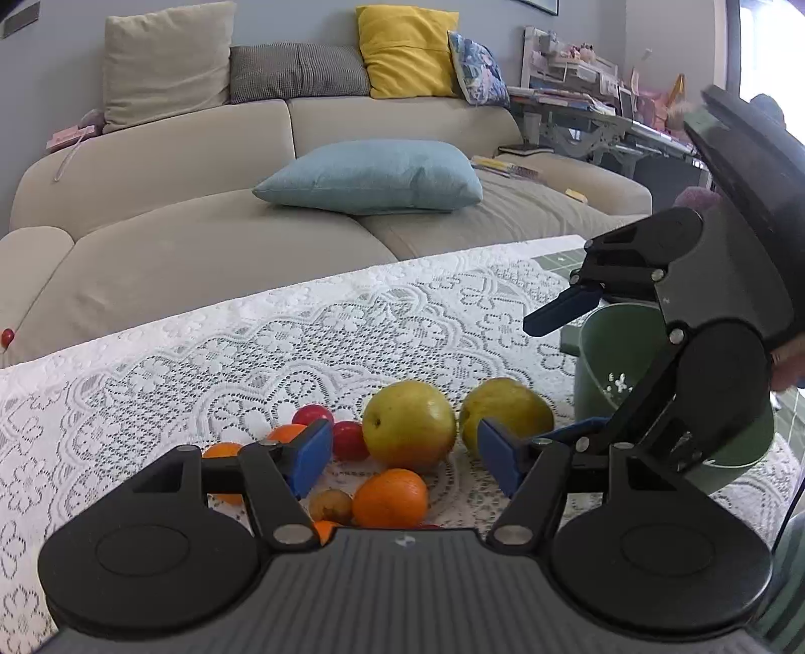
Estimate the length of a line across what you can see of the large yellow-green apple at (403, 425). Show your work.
True size ≈ 6.2 cm
Opposite edges: (363, 425), (456, 425)
Size in pixels = 456 - 363 = 93 px
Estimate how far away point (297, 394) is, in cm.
31.8
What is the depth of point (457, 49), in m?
1.142
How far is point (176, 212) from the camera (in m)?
0.727
